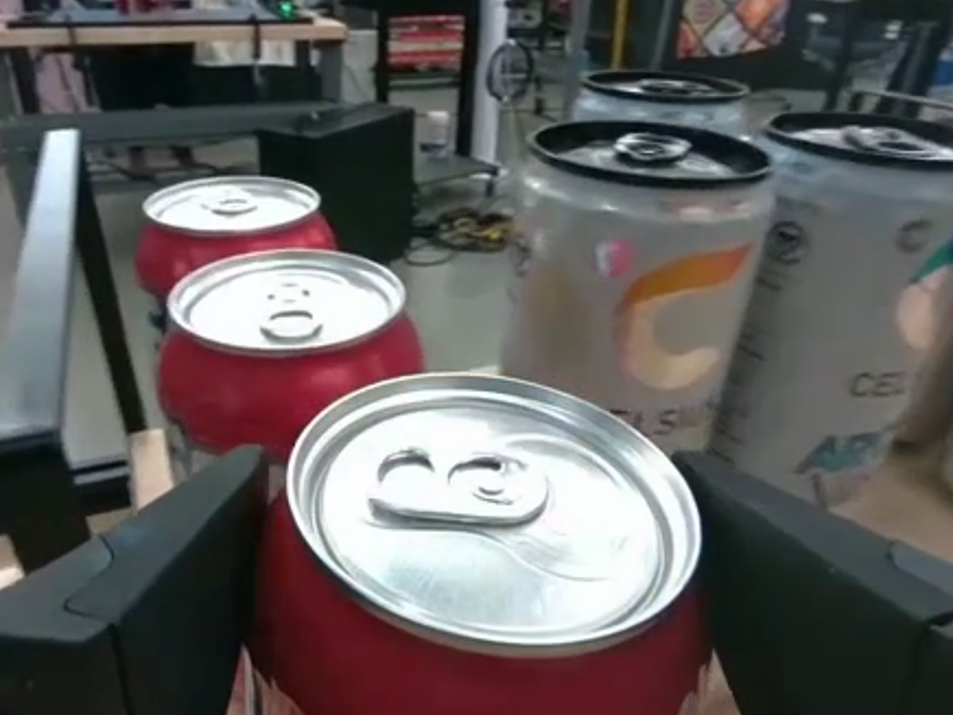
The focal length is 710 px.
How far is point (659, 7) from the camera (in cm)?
391.6
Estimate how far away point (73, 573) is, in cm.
6.6
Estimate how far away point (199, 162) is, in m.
3.105
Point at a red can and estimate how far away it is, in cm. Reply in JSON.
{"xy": [477, 547], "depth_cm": 8.6}
